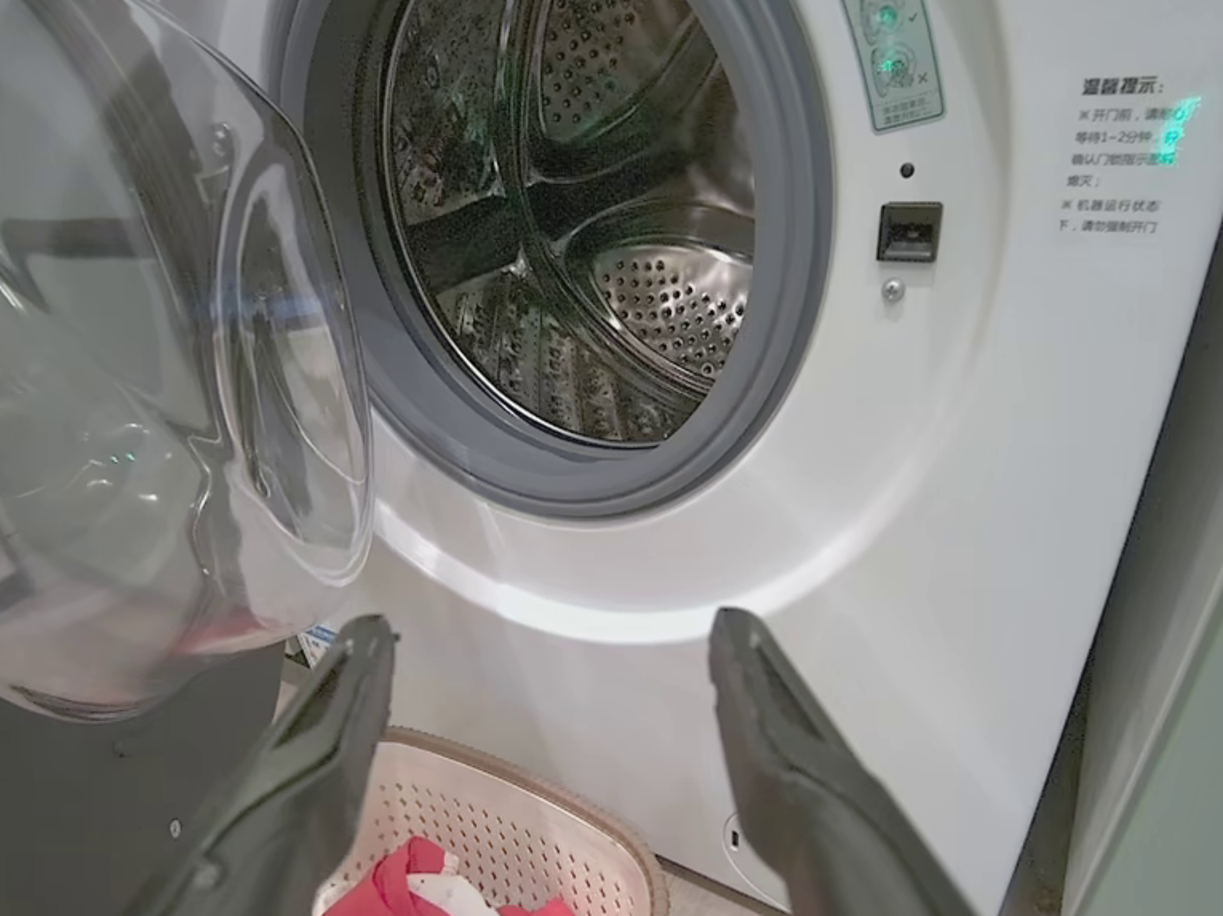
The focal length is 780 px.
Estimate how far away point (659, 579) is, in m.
0.474
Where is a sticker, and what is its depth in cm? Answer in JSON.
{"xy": [1131, 114], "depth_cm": 23.7}
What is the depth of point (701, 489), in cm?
43.0
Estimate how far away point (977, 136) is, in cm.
27.5
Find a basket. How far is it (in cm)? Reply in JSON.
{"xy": [541, 849], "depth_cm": 54.2}
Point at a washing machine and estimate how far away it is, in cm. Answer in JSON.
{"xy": [534, 290], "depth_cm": 73.3}
